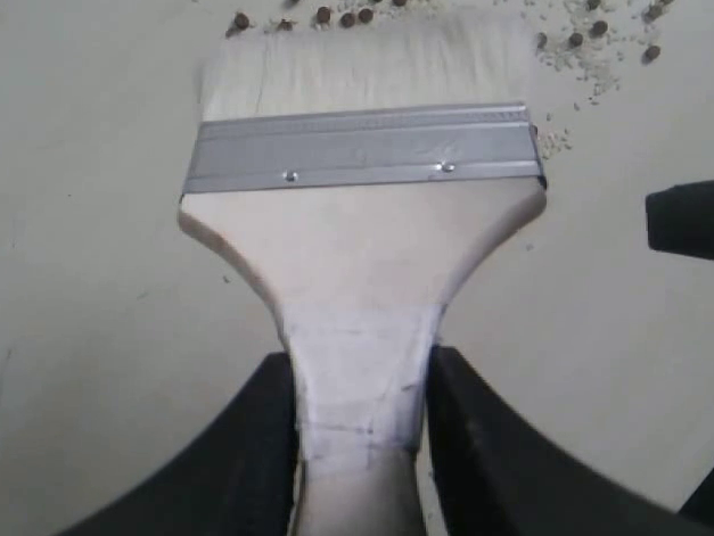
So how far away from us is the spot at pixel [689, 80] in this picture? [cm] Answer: 33.4 centimeters.
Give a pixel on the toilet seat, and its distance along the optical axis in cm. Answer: I can't find the toilet seat in this picture.
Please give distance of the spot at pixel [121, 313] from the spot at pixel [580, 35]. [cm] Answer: 30.1 centimeters.
